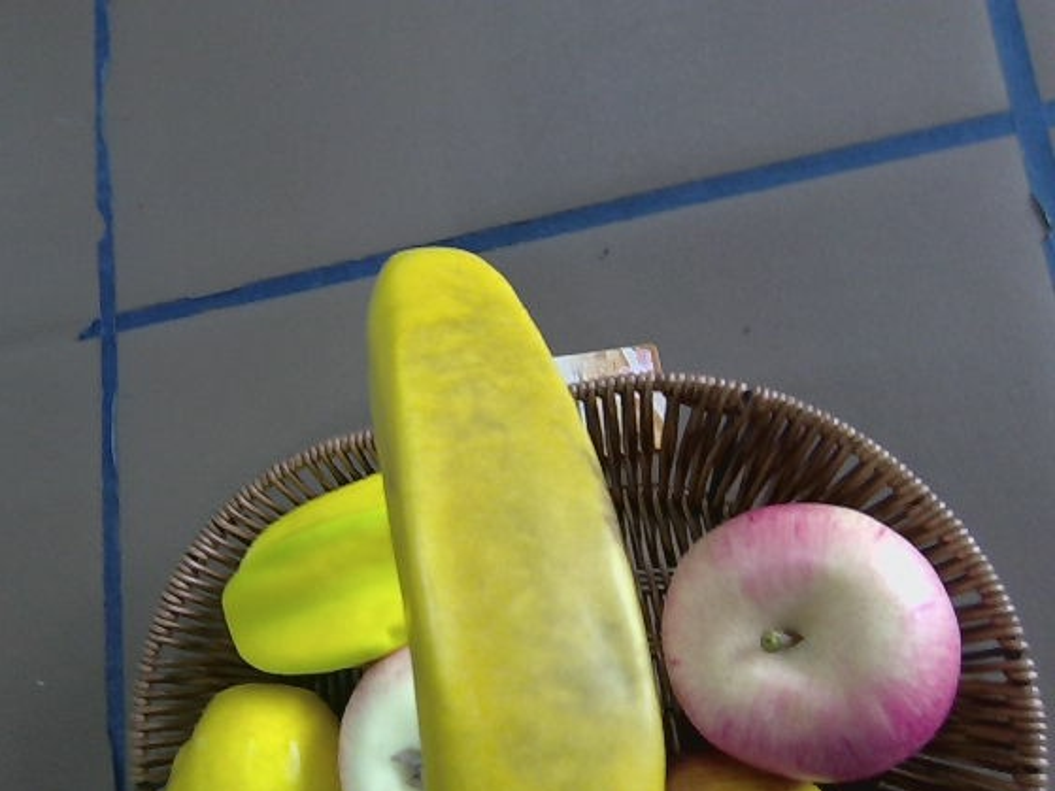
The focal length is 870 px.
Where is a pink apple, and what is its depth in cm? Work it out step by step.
Pixel: (814, 646)
Edge pixels: (811, 504), (811, 780)
Span in the image = 780 - 504 = 276 px
True span ≈ 7.8 cm
Depth = focal length · true span / span in the image = 870 · 7.8 / 276 = 24.6 cm
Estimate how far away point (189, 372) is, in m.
0.412
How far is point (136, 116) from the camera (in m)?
0.444
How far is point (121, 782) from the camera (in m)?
0.392
